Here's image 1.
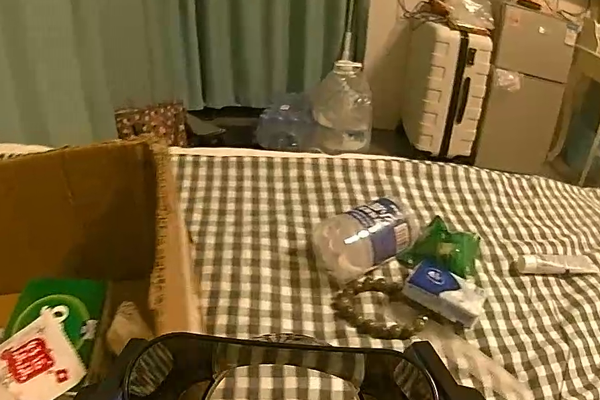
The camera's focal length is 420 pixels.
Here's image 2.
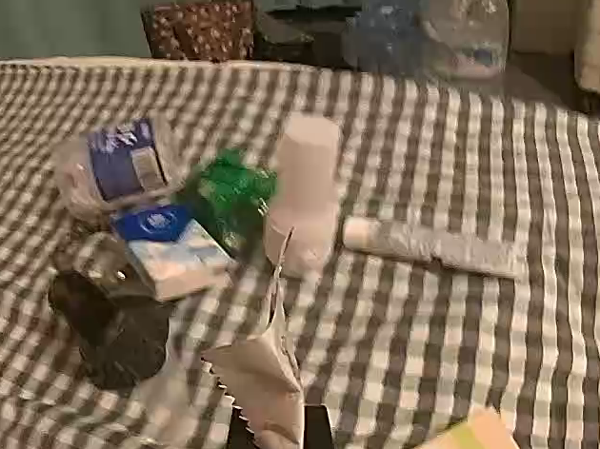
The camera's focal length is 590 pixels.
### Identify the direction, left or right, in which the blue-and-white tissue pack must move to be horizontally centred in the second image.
right

